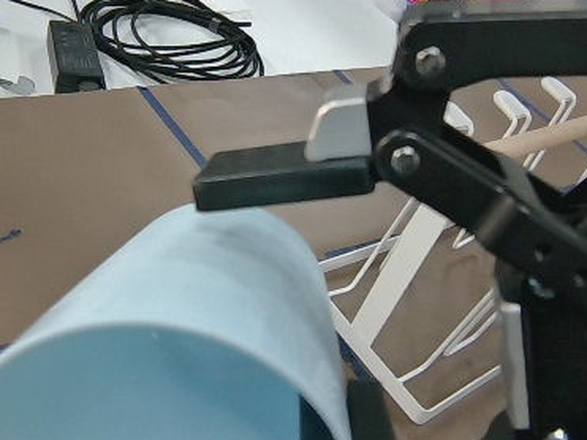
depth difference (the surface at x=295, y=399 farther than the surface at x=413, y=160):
53 mm
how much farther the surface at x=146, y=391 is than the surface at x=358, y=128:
48 mm
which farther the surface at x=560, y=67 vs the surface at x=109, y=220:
the surface at x=109, y=220
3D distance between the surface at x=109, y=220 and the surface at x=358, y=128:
410 mm
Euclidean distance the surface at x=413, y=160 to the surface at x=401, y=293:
332 mm
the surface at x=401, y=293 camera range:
464 mm
